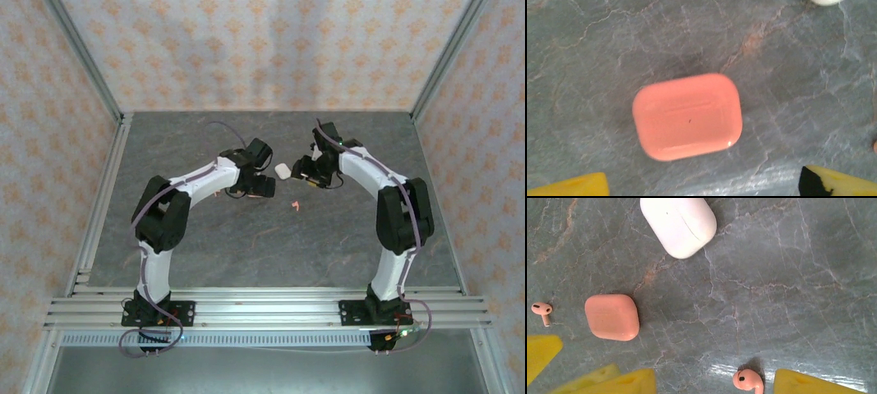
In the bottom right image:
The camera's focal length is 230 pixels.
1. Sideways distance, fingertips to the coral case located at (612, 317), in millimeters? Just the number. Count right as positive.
-94
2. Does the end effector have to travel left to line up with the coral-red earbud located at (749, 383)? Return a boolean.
false
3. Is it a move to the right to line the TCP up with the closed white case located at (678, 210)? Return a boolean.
false
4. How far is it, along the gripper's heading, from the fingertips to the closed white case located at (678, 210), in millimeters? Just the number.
89
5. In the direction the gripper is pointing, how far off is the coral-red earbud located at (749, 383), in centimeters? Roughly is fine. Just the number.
5
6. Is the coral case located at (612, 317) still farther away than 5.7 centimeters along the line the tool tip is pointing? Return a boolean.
true
